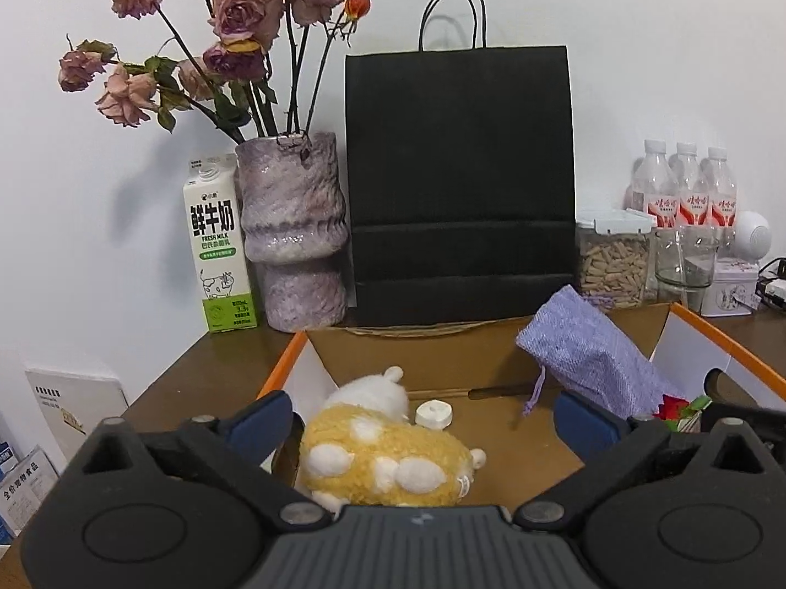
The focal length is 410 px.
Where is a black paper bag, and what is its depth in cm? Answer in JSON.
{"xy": [461, 140], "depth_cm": 42.8}
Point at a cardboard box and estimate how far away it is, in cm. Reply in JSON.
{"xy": [474, 366], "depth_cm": 34.0}
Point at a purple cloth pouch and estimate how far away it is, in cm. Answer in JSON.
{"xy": [569, 337], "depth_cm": 27.7}
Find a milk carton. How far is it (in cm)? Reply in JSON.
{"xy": [211, 197], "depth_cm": 46.3}
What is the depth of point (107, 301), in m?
0.625
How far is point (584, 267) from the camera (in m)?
0.468
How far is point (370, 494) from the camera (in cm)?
20.4
